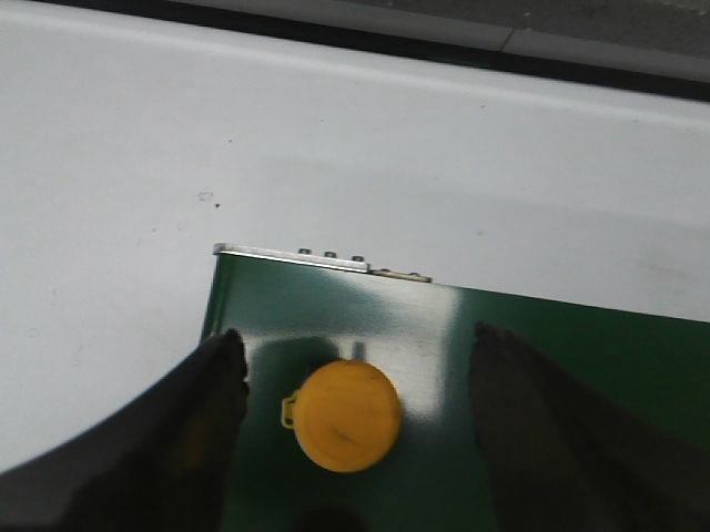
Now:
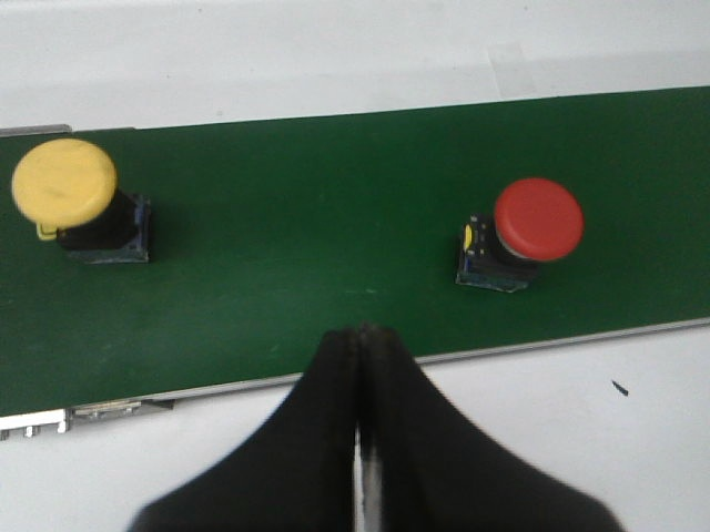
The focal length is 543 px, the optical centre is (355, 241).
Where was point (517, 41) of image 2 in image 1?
out of view
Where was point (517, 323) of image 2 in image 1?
out of view
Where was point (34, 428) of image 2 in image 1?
out of view
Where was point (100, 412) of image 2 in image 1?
out of view
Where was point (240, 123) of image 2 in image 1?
[545, 303]
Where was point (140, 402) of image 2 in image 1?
out of view
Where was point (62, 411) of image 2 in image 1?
out of view
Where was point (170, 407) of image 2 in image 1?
out of view
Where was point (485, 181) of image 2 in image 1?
out of view
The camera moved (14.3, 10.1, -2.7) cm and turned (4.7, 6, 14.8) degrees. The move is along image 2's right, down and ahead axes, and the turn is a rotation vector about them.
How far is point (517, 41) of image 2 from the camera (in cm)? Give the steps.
Same point in image 1: out of view, so can't triangulate
Estimated depth: about 44.1 cm
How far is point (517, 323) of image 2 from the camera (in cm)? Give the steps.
Same point in image 1: out of view, so can't triangulate
Estimated depth: about 29.5 cm
